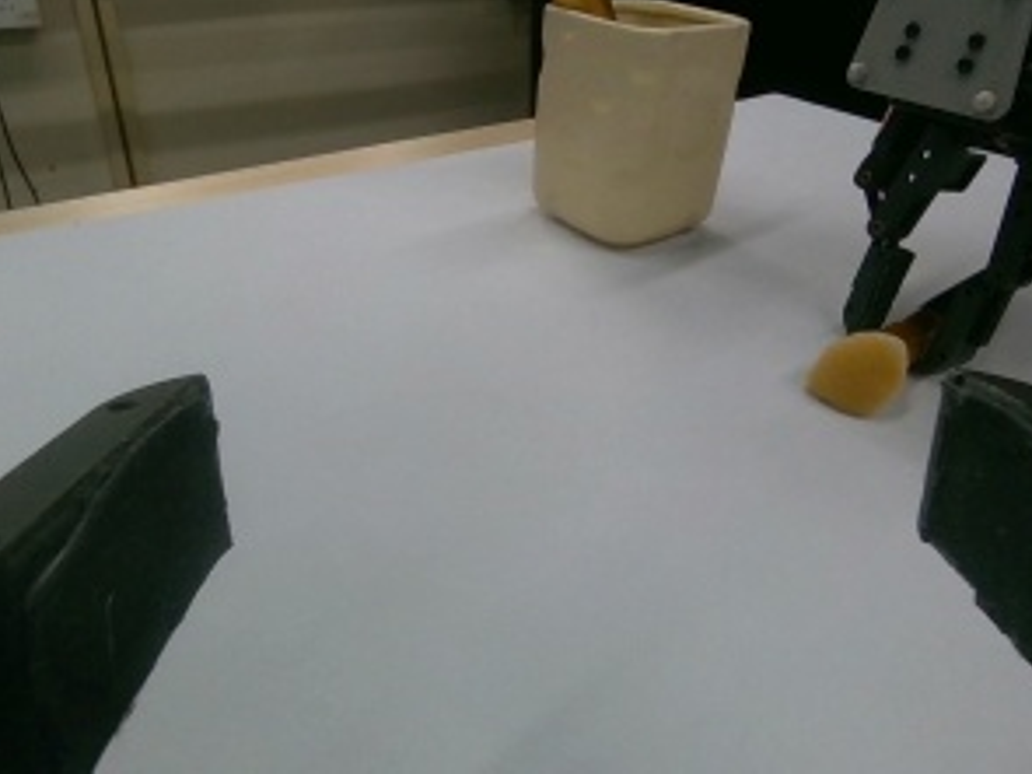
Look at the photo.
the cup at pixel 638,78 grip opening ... 9.8 cm.
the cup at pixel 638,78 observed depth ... 34.4 cm.
